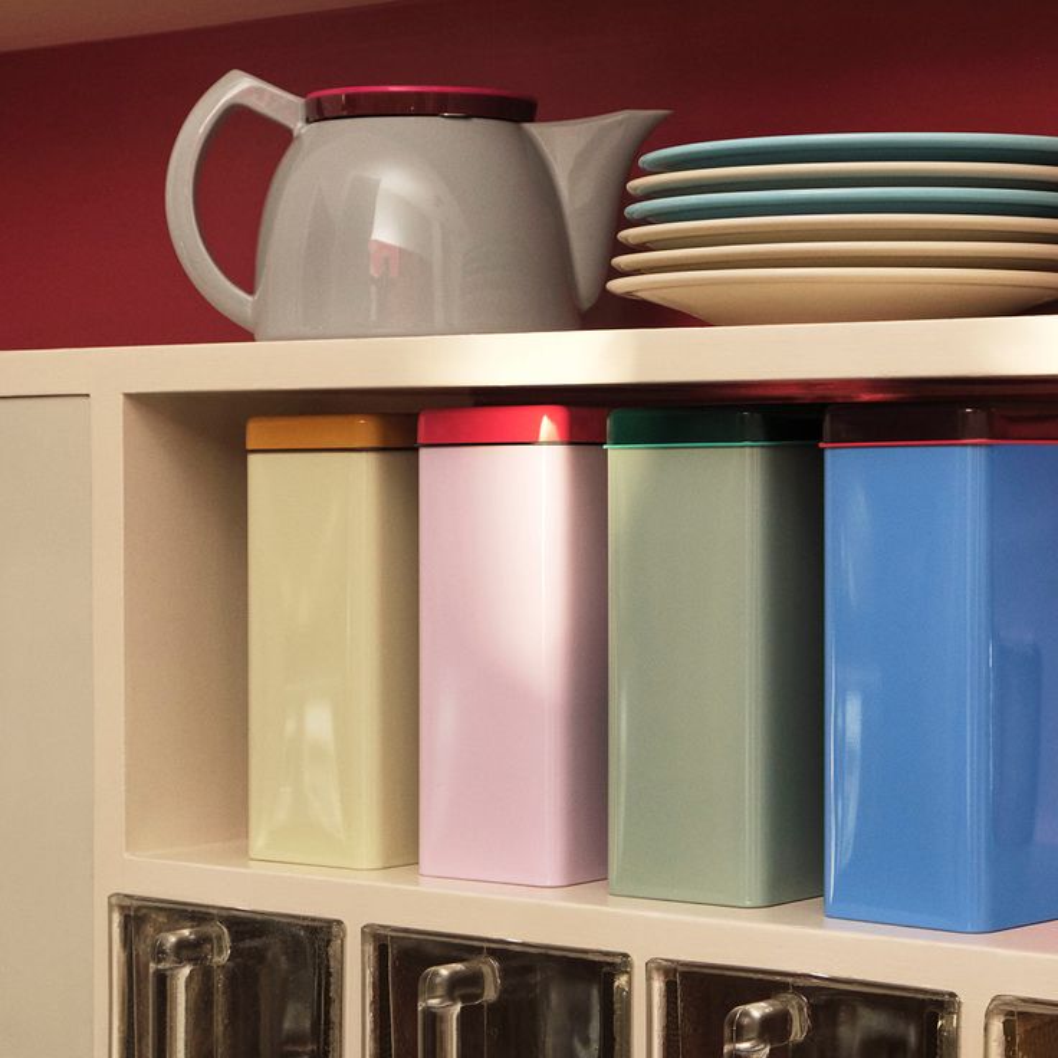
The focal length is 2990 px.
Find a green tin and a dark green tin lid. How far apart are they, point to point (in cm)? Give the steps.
Green tin: at (716, 654), depth ≈ 125.8 cm
Dark green tin lid: at (713, 426), depth ≈ 125.7 cm
Difference across the image ≈ 9.6 cm
Depth difference = 125.8 - 125.7 = 0.1 cm
Total distance = sqrt(difference across the image^2 + depth difference^2) = sqrt(9.6^2 + 0.1^2) = 9.6 cm
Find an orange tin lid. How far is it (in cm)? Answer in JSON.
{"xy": [331, 433], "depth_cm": 136.3}
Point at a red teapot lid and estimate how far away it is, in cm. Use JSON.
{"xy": [417, 102], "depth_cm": 135.5}
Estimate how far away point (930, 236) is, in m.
1.23
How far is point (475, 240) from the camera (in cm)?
134.2
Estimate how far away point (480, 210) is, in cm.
134.7
